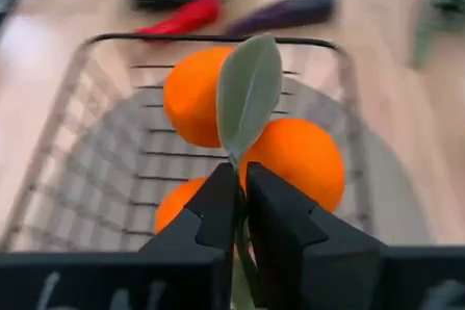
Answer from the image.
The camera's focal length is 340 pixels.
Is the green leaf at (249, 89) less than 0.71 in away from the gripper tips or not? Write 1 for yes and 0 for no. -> 0
